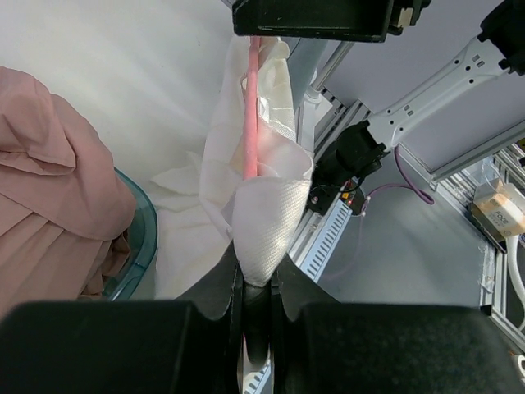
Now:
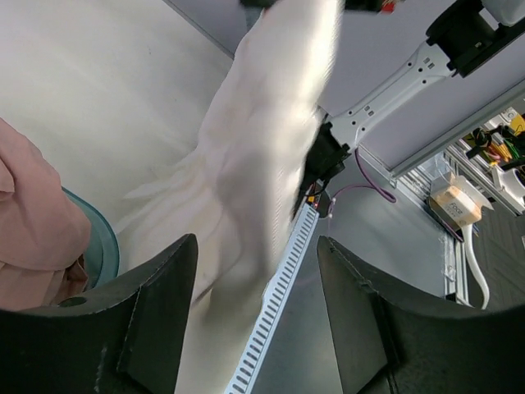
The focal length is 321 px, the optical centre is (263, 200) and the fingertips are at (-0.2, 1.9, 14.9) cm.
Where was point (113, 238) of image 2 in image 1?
[154, 216]
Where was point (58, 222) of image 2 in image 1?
[109, 198]
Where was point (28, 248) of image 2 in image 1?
[83, 218]
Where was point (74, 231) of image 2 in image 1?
[121, 207]
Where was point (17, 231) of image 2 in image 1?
[75, 203]
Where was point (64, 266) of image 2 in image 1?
[111, 237]
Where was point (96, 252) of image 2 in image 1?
[138, 228]
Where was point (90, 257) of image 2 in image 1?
[133, 232]
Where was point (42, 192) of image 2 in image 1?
[97, 170]
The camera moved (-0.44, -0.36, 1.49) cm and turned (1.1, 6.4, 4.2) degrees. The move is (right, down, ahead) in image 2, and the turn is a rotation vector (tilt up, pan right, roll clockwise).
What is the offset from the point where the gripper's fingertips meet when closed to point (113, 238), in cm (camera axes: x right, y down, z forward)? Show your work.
In image 1: (154, 216)
Lens distortion: small
Corrected for the turn = (154, 216) rotated by (-1.1, -6.4, -4.2) degrees = (114, 233)
Disparity in y = 233 - 238 = -5 px, too small to triangulate
Depth by eye ≈ 34.0 cm
Right of the camera = (x - centre x) · depth / focal length = (113 - 263) · 34.0 / 321 = -15.9 cm
Down from the camera = (y - centre y) · depth / focal length = (238 - 200) · 34.0 / 321 = 4.0 cm
From the fingertips = (right, down, depth) - fingertips = (-15.9, 4.0, 34.0) - (-0.2, 1.9, 14.9) = (-15.7, 2.1, 19.1) cm
Would the fingertips close on that exact spot? no
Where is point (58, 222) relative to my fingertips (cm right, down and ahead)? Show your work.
In image 1: (109, 198)
Lens distortion: small
Corrected for the turn = (109, 198) rotated by (-1.1, -6.4, -4.2) degrees = (63, 218)
Disparity in x = 63 - 58 = 5 px, too small to triangulate
Depth by eye ≈ 27.9 cm
Right of the camera ≈ -18.1 cm
Down from the camera ≈ 2.0 cm
From the fingertips = (right, down, depth) - fingertips = (-18.1, 2.0, 27.9) - (-0.2, 1.9, 14.9) = (-17.9, 0.1, 13.0) cm
Would the fingertips close on that exact spot? no
